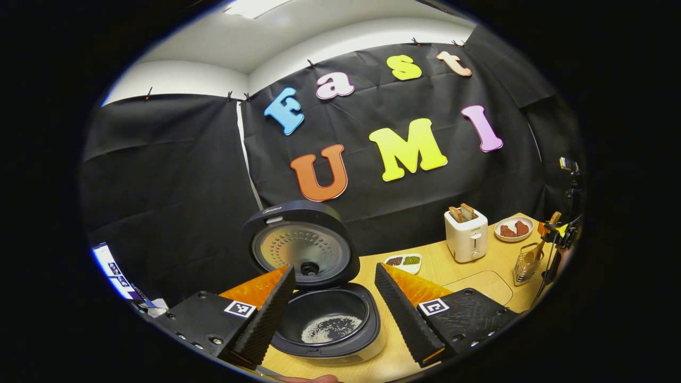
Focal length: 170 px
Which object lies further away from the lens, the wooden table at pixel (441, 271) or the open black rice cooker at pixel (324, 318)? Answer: The wooden table.
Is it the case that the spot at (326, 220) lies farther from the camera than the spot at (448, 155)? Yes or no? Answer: No.
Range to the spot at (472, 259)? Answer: ~37.5 centimeters.
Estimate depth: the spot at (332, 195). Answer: ~86.3 centimeters.
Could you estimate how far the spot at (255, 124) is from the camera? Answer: ~96.9 centimeters.
